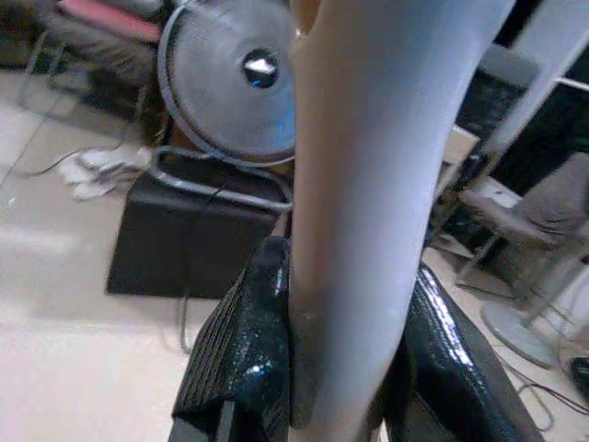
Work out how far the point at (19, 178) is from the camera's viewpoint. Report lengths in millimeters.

1102 mm

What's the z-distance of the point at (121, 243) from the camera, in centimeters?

82.2 cm

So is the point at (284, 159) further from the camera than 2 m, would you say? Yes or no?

no

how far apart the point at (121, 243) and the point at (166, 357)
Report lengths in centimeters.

27.1 cm

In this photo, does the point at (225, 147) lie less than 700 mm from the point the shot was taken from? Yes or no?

no

